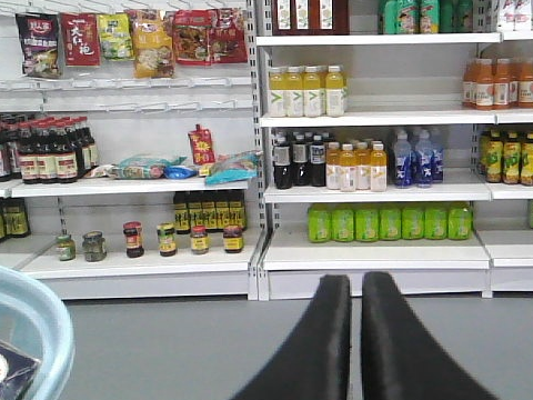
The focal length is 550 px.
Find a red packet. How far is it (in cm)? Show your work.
Location: (80, 33)
Opposite edges: (77, 14), (83, 65)
Size in pixels = sqrt((83 - 77)**2 + (65 - 14)**2) = 51 px
Real size ~ 20.4 cm
Depth = focal length * real size / size in pixels = 550 * 20.4 / 51 = 220.0 cm
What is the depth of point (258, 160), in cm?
232.2
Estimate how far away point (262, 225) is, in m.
2.394
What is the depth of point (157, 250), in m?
2.258
